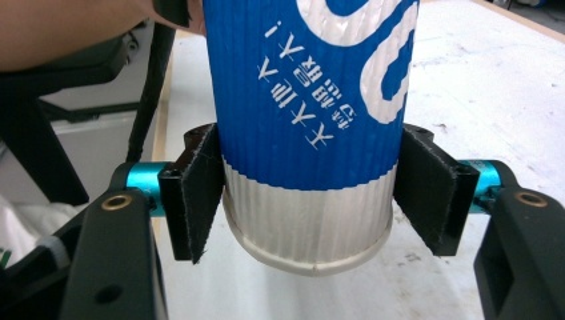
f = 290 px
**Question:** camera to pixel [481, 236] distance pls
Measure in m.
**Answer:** About 0.192 m

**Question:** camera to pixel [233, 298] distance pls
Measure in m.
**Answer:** About 0.174 m

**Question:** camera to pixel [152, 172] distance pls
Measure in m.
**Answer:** About 0.085 m

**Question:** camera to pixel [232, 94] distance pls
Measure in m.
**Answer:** About 0.080 m

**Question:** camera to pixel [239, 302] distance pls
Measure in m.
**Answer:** About 0.172 m

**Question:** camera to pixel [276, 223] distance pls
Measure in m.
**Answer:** About 0.088 m

